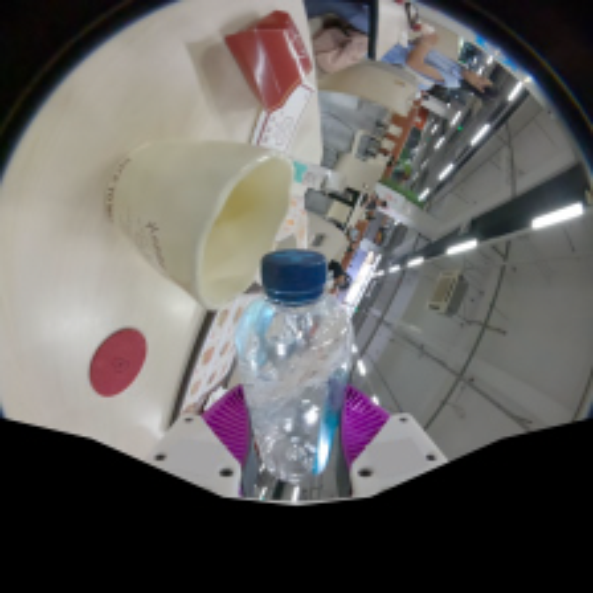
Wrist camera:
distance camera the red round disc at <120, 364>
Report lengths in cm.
Maybe 18.1 centimeters.

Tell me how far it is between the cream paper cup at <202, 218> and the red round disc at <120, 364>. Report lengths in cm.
They're about 21.0 centimeters apart.

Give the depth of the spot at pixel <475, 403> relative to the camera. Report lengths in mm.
Estimated at 2462 millimeters.

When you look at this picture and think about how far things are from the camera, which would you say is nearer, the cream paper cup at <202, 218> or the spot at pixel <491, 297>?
Closer: the cream paper cup at <202, 218>

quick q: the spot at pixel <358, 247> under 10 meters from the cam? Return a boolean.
true

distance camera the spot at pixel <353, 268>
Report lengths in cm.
That's 745.7 centimeters.

